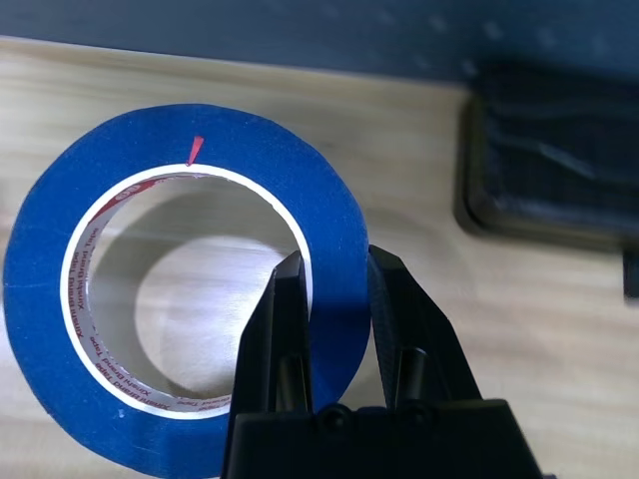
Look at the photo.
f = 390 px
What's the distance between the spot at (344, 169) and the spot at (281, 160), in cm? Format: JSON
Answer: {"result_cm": 8.3}
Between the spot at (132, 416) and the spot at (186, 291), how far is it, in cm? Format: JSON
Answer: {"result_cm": 7.0}
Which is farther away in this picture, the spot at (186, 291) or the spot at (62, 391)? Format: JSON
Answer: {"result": "spot at (186, 291)"}
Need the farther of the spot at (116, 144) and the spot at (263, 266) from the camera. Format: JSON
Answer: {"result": "spot at (263, 266)"}
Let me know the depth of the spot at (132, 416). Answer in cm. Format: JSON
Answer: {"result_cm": 12.2}
